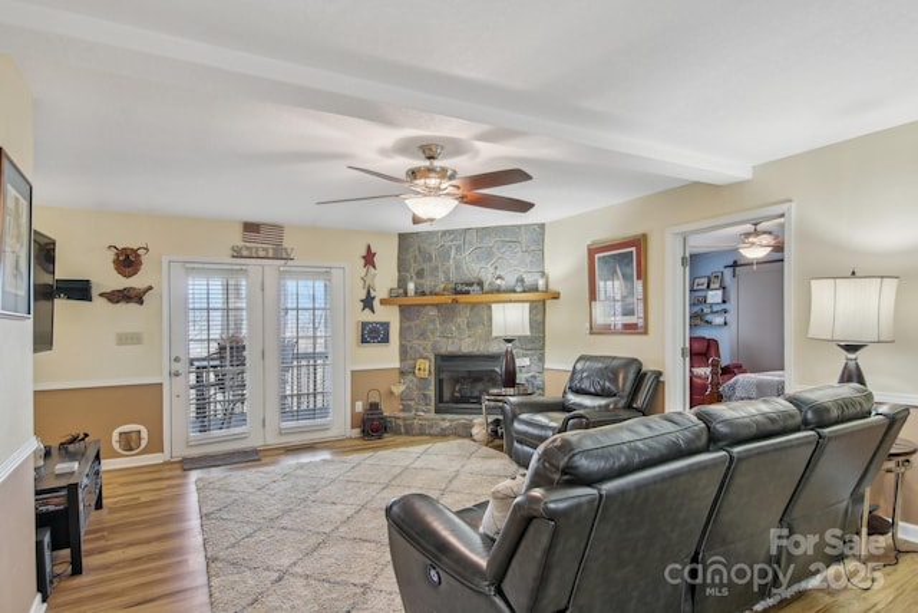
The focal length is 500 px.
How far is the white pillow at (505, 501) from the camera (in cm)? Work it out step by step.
Edges: (522, 471), (488, 537)
Real size ≈ 24.9 cm
Size in pixels = √((522 - 488)² + (537 - 471)²) = 74 px
Depth = focal length × real size / size in pixels = 500 × 24.9 / 74 = 168.2 cm
